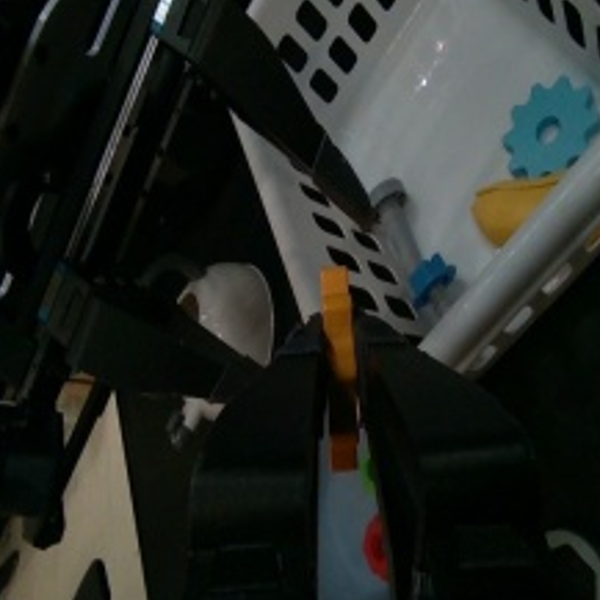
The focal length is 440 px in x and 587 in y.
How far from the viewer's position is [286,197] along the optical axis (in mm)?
317

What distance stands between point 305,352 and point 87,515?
32.88 inches

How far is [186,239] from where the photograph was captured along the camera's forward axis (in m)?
0.716

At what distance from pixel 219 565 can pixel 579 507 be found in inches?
9.47

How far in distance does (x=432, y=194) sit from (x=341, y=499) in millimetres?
200

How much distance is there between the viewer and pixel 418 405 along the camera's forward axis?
86mm

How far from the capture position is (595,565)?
0.219m

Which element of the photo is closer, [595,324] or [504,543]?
[504,543]

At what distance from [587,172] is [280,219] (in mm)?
189

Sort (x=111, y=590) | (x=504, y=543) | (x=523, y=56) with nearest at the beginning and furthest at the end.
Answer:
(x=504, y=543) → (x=523, y=56) → (x=111, y=590)

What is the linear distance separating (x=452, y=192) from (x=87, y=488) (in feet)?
2.577

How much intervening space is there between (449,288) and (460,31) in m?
0.182

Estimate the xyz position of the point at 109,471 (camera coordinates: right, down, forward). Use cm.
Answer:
(-32.9, 22.2, 76.4)

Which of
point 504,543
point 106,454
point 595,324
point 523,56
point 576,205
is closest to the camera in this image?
point 504,543

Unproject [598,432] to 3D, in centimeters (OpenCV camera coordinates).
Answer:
(16.6, 5.5, 23.6)

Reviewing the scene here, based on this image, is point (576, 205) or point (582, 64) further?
point (582, 64)

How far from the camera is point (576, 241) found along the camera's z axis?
16.3cm

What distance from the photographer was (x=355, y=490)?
13.55 inches

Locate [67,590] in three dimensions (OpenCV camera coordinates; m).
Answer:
(-0.409, 0.384, 0.784)

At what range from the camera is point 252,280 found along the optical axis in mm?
484

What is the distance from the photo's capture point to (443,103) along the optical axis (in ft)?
1.198

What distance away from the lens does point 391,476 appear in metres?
0.111

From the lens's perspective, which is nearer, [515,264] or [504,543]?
[504,543]
